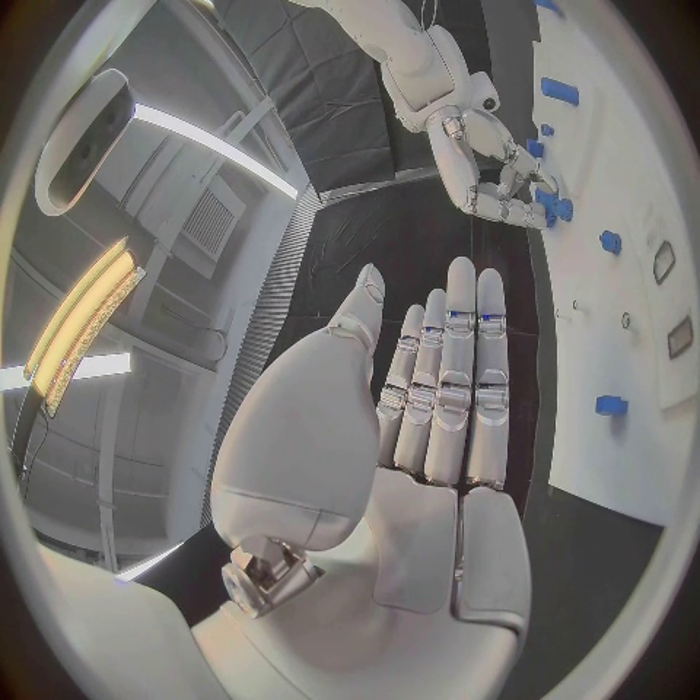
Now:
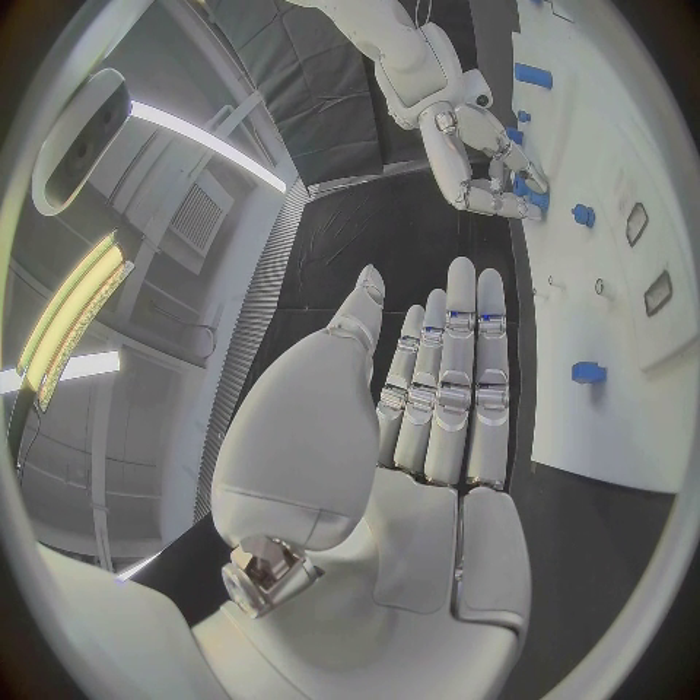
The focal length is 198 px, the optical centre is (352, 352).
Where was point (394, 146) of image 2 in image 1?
[405, 153]
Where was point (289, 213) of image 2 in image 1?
[301, 219]
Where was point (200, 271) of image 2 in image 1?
[212, 276]
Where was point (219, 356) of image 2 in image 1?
[230, 360]
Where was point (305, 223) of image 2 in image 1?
[317, 230]
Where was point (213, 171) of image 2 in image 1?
[225, 177]
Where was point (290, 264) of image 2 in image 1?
[302, 271]
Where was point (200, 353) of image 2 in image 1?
[211, 357]
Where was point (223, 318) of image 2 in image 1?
[235, 323]
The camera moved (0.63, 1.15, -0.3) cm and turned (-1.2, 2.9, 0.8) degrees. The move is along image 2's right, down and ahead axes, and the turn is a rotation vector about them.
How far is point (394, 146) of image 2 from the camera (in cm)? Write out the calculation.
Same point in image 1: (405, 153)
Lens distortion: too large to triangulate
Estimated depth: about 93.5 cm
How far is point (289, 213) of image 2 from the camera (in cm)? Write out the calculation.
Same point in image 1: (301, 219)
Lens distortion: too large to triangulate
Estimated depth: about 158.5 cm
